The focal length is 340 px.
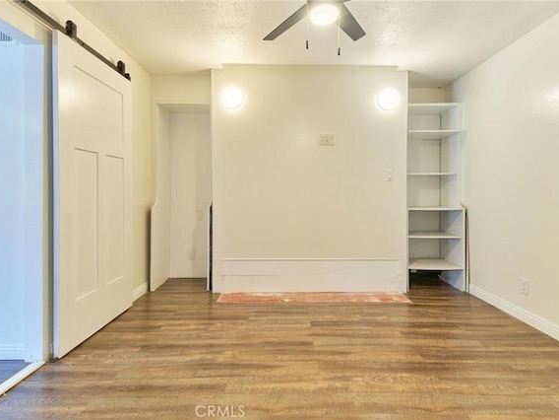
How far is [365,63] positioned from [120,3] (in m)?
2.22

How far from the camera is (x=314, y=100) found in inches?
139

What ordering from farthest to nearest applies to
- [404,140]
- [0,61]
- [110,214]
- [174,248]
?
[174,248] → [404,140] → [110,214] → [0,61]

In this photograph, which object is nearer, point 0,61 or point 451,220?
point 0,61

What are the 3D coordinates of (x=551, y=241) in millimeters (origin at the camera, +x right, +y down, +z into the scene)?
(1996, 227, 2432)

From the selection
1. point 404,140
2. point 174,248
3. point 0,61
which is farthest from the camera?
point 174,248

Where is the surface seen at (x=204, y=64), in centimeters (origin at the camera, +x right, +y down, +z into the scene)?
(-75, -146, 343)

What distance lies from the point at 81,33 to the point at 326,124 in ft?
7.31

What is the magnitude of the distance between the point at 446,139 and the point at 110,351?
395cm

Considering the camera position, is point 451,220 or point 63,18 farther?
point 451,220

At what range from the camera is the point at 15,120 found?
215 centimetres

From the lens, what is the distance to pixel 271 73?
139 inches

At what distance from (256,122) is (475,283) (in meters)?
2.82

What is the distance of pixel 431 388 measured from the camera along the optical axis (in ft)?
5.86

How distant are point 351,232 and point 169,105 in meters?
2.49

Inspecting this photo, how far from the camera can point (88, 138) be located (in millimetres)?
2435

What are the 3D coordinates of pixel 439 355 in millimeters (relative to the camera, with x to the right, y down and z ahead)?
(1031, 935, 2155)

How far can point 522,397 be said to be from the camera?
170 cm

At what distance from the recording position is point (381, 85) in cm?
351

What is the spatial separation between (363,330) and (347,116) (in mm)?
2131

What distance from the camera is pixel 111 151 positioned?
2.74 meters

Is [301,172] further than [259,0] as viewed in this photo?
Yes

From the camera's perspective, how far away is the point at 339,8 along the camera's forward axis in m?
1.96
